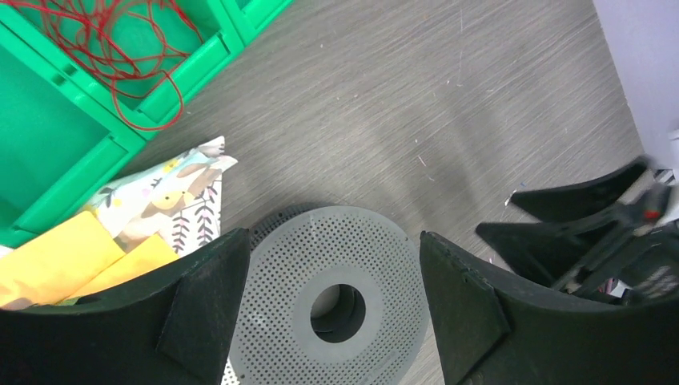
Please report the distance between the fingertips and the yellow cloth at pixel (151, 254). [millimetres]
232
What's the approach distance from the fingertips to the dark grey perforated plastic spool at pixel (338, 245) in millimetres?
84
